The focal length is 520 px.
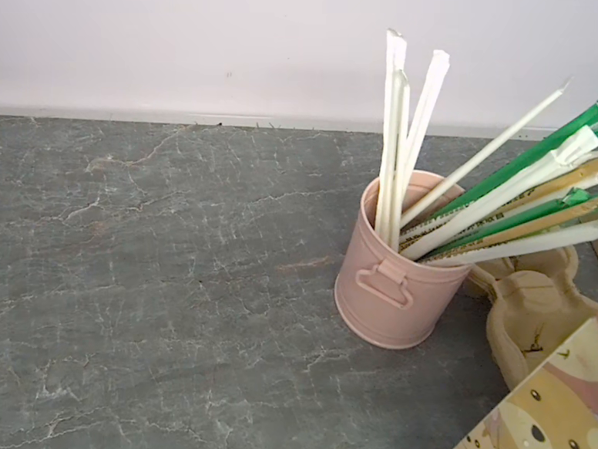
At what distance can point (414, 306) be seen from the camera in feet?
1.42

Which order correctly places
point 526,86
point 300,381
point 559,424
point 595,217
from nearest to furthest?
point 559,424
point 595,217
point 300,381
point 526,86

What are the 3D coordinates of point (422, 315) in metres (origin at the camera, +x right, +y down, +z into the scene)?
(0.094, 0.066, 0.442)

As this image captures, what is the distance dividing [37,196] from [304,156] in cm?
30.2

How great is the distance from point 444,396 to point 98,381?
0.936 ft

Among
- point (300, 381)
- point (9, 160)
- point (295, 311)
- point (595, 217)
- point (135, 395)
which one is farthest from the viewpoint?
point (9, 160)

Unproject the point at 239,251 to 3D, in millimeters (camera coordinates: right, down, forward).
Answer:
(-62, 24, 514)

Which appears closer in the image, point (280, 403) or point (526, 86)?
point (280, 403)

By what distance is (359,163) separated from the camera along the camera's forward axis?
24.14 inches

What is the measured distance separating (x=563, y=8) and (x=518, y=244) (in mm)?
361

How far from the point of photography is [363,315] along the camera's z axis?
0.46 meters

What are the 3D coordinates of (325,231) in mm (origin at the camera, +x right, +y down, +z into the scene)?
(23, 6, 548)

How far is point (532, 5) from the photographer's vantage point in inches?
23.65

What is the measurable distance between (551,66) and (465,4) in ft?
0.46

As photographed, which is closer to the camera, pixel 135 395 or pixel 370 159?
pixel 135 395

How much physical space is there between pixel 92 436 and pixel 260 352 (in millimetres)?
150

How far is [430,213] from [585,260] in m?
0.21

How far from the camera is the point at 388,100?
0.42 m

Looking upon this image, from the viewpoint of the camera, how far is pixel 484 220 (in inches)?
16.00

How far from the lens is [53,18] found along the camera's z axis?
21.13 inches

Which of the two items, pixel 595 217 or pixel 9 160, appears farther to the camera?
pixel 9 160

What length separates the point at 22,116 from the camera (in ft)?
1.90

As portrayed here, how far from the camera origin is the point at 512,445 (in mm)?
284
